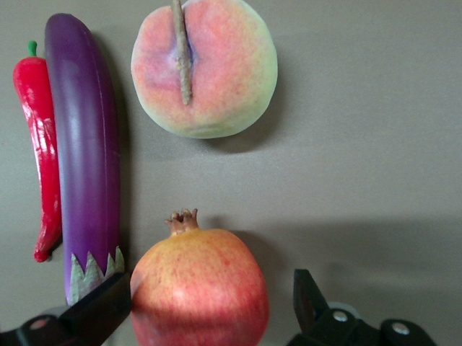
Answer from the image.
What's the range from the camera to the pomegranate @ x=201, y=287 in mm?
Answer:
133 mm.
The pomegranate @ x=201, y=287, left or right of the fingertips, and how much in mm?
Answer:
5 mm left.
